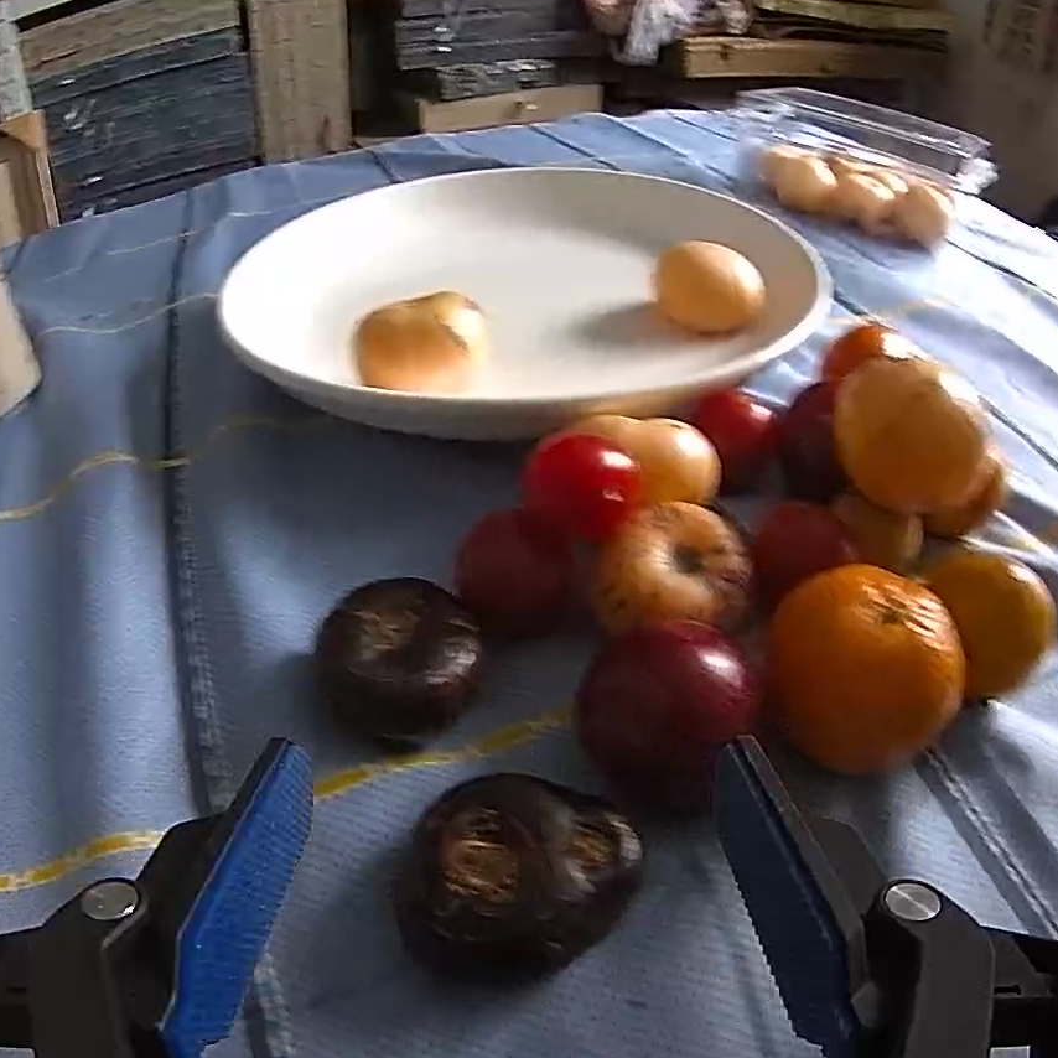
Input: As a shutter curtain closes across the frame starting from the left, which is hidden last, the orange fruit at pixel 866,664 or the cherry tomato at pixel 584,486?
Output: the orange fruit
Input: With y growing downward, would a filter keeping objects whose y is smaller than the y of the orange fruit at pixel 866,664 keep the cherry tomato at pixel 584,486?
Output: yes
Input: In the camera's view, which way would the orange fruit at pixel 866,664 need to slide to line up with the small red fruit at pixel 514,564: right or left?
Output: left
